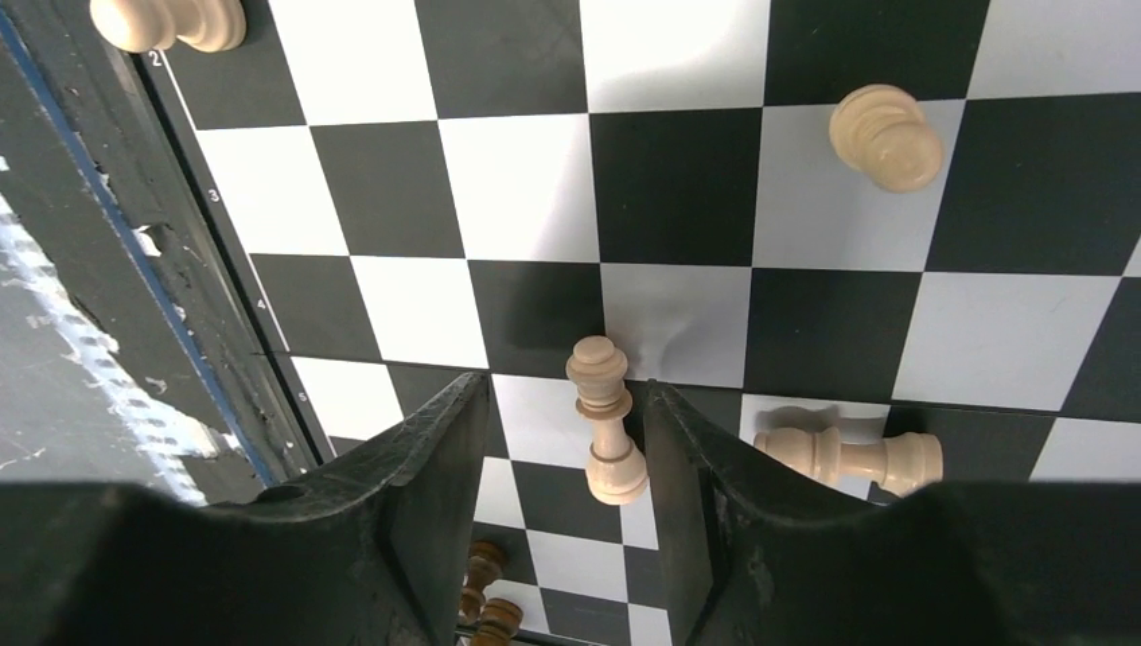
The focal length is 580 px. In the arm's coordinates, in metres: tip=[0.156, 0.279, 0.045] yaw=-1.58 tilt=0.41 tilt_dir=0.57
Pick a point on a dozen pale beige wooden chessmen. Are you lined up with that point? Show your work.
Dozen pale beige wooden chessmen: pixel (596, 364)
Where the gripper would land: (565, 382)
Offset right in the image ≈ 0.009 m
Offset up in the image ≈ 0.006 m
Image right, in the arm's axes = (cos(yaw), sin(yaw)) = (cos(-1.58), sin(-1.58)) = (-0.009, -1.000)
Image up, in the arm's axes = (-sin(yaw), cos(yaw)) = (1.000, -0.009)
Move = offset right × image right + offset up × image up = 0.009 × (-0.009, -1.000) + 0.006 × (1.000, -0.009) = (0.006, -0.009) m
New position = tip + move = (0.156, 0.279) + (0.006, -0.009) = (0.162, 0.270) m
Length of the move = √(0.006² + (-0.009)²) = 0.011 m
Lined up (within 0.02 m)? 0.011 < 0.02, so yes
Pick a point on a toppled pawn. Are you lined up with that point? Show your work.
Toppled pawn: pixel (485, 557)
Where the gripper would land: (565, 382)
Offset right in the image ≈ -0.033 m
Offset up in the image ≈ -0.094 m
Image right, in the arm's axes = (cos(yaw), sin(yaw)) = (cos(-1.58), sin(-1.58)) = (-0.009, -1.000)
Image up, in the arm's axes = (-sin(yaw), cos(yaw)) = (1.000, -0.009)
Move = offset right × image right + offset up × image up = -0.033 × (-0.009, -1.000) + (-0.094) × (1.000, -0.009) = (-0.094, 0.034) m
New position = tip + move = (0.156, 0.279) + (-0.094, 0.034) = (0.062, 0.313) m
Length of the move = √((-0.094)² + 0.034²) = 0.100 m
Lined up (within 0.02 m)? 0.100 ≥ 0.02, so no
